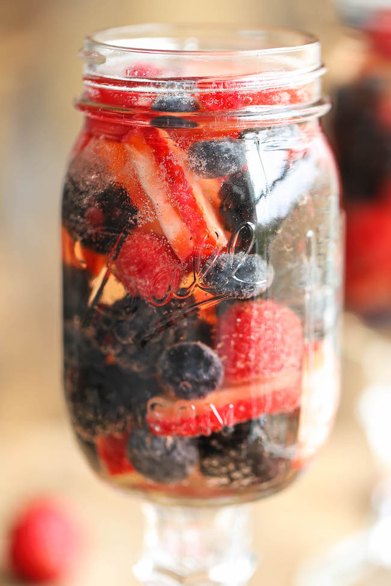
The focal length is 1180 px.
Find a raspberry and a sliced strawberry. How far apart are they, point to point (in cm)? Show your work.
Raspberry: pixel (258, 341), depth ≈ 31.0 cm
Sliced strawberry: pixel (225, 405), depth ≈ 31.1 cm
Offset in the image plane ≈ 1.9 cm
Depth offset = 31.1 - 31.0 = 0.1 cm
Straight-line distance = sqrt(offset in the image plane^2 + depth offset^2) = sqrt(1.9^2 + 0.1^2) = 1.9 cm
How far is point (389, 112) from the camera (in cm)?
43.8
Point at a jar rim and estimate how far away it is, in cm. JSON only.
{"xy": [195, 35], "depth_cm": 37.1}
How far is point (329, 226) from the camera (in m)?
0.33
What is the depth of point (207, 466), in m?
0.32
